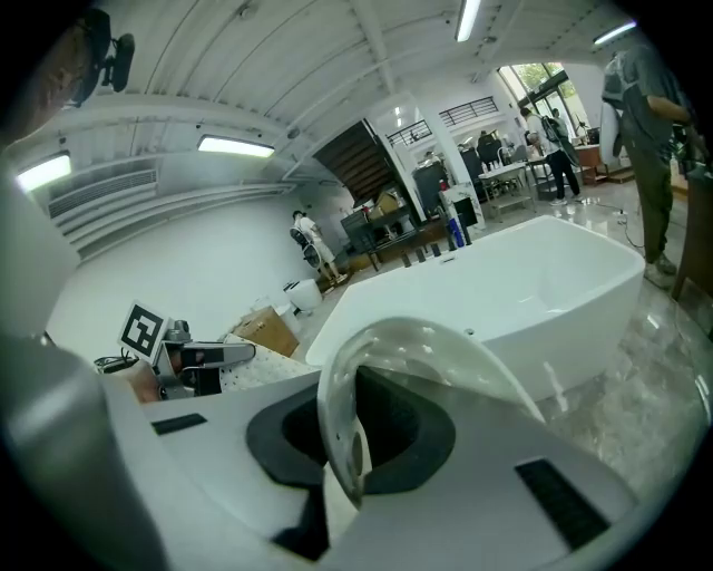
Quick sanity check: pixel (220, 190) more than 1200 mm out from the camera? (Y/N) Y
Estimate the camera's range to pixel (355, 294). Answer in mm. I'd estimate 1151 mm.
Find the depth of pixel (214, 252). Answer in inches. Maybe 86.2 in.
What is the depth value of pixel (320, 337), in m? Close to 0.869 m.
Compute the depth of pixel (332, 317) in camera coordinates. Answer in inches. Maybe 40.0 in.
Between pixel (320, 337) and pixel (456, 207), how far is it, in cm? About 271.2 cm apart.
